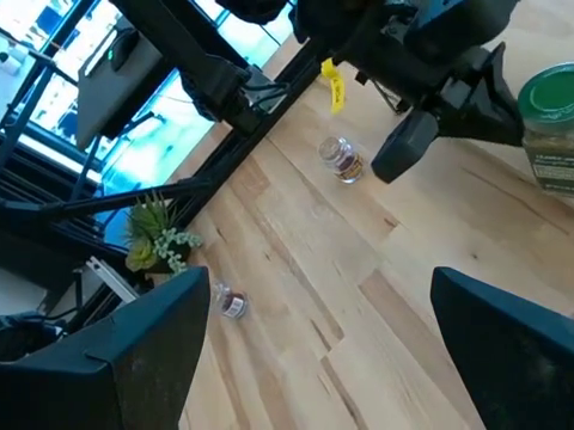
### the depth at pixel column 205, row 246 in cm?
67.4 cm.

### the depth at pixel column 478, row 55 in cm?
29.0 cm.

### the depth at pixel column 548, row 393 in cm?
6.5 cm.

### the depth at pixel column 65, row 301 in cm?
298.7 cm.

